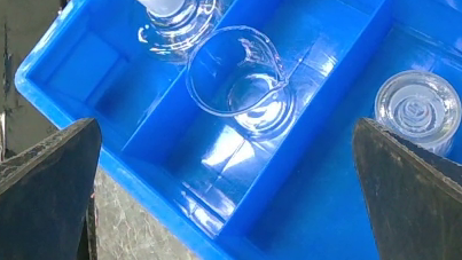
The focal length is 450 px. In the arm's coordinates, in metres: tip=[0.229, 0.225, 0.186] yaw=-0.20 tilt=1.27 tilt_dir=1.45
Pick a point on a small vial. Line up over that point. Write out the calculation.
Small vial: pixel (417, 103)
Going straight down, the gripper lands at: (294, 195)
Error right in the image ≈ 0.073 m
Error up in the image ≈ 0.028 m
Image right, in the arm's axes = (cos(yaw), sin(yaw)) = (cos(-0.20), sin(-0.20)) = (0.980, -0.199)
Image up, in the arm's axes = (-sin(yaw), cos(yaw)) = (0.199, 0.980)
Move = error right × image right + error up × image up = 0.073 × (0.980, -0.199) + 0.028 × (0.199, 0.980) = (0.077, 0.013) m
Goal = tip + move = (0.229, 0.225) + (0.077, 0.013) = (0.306, 0.238) m
Distance to move = √(0.077² + 0.013²) = 0.078 m
Lined up already (within 0.02 m)? 0.078 ≥ 0.02, so no
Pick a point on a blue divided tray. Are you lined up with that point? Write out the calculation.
Blue divided tray: pixel (353, 12)
Going straight down, the gripper lands at: (294, 195)
Error right in the image ≈ 0.053 m
Error up in the image ≈ 0.127 m
Image right, in the arm's axes = (cos(yaw), sin(yaw)) = (cos(-0.20), sin(-0.20)) = (0.980, -0.199)
Image up, in the arm's axes = (-sin(yaw), cos(yaw)) = (0.199, 0.980)
Move = error right × image right + error up × image up = 0.053 × (0.980, -0.199) + 0.127 × (0.199, 0.980) = (0.077, 0.114) m
Goal = tip + move = (0.229, 0.225) + (0.077, 0.114) = (0.306, 0.339) m
Distance to move = √(0.077² + 0.114²) = 0.138 m
Lined up (within 0.02 m)? 0.138 ≥ 0.02, so no
